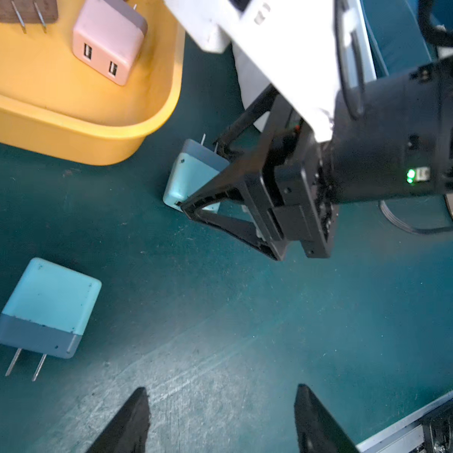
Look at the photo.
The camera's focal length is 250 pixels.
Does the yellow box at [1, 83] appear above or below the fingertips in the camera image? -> Above
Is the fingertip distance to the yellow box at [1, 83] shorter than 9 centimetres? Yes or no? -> No
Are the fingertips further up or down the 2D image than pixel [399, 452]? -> Up
